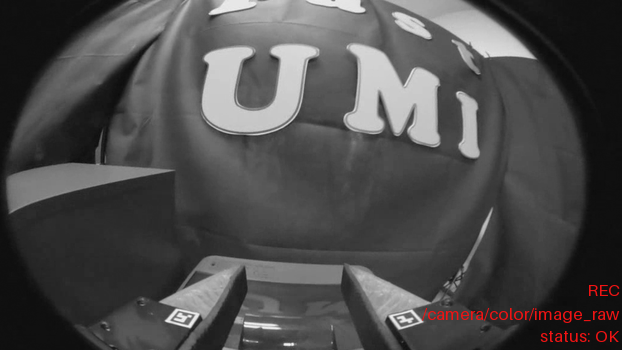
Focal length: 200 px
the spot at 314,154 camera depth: 17.3 in
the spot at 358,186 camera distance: 18.1 in
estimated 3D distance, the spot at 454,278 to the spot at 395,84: 35.1 in
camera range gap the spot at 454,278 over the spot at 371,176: 4.8 in
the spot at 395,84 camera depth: 16.4 in
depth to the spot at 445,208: 19.8 in
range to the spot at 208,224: 17.8 in
